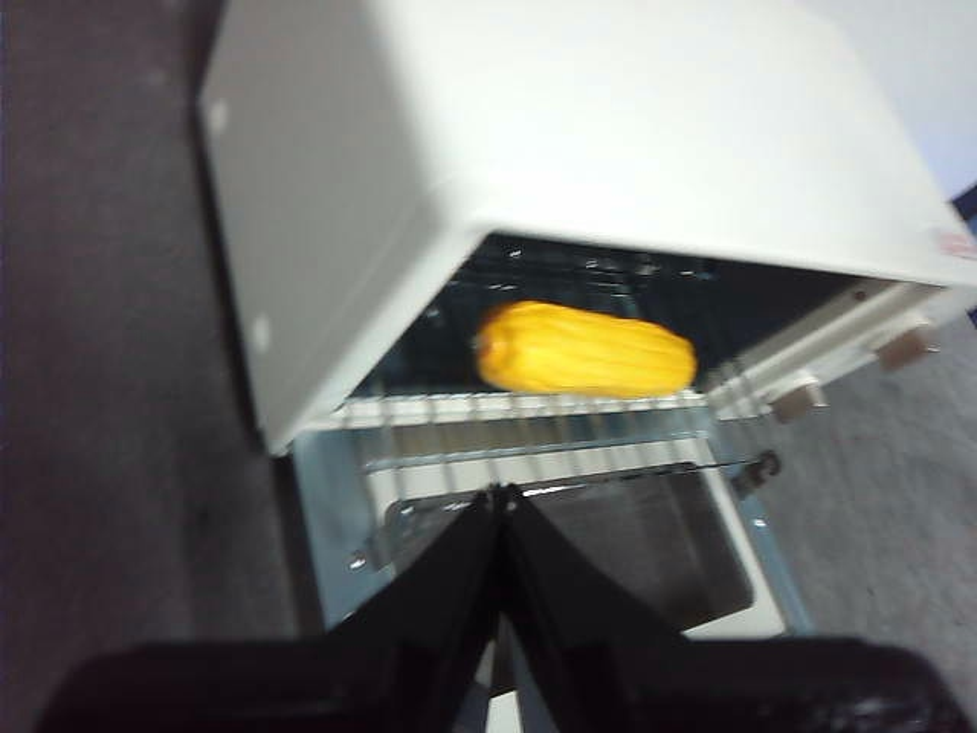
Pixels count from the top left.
corn (x, y): (583, 351)
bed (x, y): no bed visible
